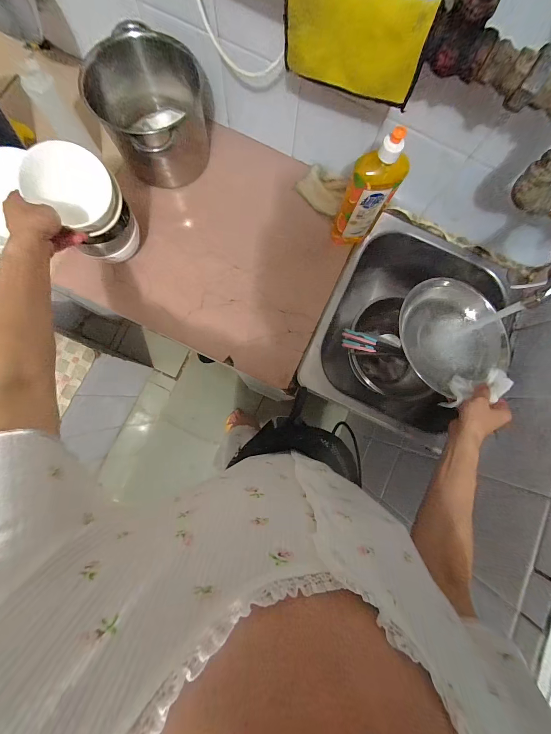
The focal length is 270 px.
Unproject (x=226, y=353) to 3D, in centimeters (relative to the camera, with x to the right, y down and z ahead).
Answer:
(-9.4, -2.6, 52.5)

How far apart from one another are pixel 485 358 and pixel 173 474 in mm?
1257

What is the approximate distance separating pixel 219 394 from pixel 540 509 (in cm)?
111.1

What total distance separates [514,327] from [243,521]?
637 millimetres

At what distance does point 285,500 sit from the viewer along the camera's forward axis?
0.811 ft

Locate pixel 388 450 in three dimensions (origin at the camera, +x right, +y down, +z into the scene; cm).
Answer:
(31.5, 23.2, 75.8)

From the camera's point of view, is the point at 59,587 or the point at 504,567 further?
the point at 504,567

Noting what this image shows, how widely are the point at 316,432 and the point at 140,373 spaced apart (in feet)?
3.275

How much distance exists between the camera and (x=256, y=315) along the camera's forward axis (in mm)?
533

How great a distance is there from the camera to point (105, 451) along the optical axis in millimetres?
1188

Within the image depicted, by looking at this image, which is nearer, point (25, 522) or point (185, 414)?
point (25, 522)

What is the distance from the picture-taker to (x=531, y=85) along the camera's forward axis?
0.276 m

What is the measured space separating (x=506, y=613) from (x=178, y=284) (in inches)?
27.93

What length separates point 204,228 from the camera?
1.854 feet

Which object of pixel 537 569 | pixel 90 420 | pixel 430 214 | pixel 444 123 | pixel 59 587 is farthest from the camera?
pixel 90 420

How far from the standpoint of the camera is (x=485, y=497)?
0.449 meters

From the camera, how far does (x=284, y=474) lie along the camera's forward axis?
1.025 ft

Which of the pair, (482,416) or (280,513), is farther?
(482,416)

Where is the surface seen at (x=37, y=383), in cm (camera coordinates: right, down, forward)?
(-21.9, 1.6, 25.1)

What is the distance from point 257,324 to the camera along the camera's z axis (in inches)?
20.92

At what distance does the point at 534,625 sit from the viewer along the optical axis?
32.4cm

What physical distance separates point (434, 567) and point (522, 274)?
57.2 centimetres

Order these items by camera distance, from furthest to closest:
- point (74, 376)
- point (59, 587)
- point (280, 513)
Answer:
point (74, 376) → point (280, 513) → point (59, 587)
